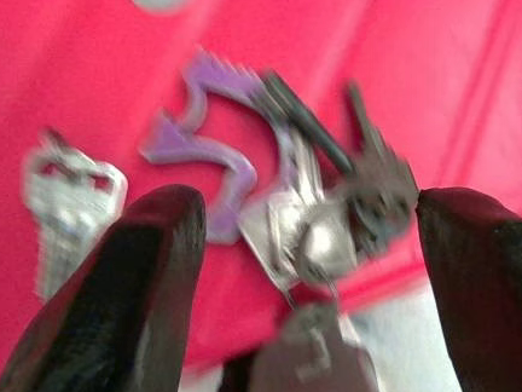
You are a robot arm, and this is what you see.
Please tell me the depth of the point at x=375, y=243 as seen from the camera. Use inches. 5.6in
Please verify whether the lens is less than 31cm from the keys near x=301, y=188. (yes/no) yes
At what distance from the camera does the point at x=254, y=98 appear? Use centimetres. 15.3cm
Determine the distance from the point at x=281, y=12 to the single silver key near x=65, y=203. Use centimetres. 9.3cm
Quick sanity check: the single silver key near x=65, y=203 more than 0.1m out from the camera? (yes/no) yes
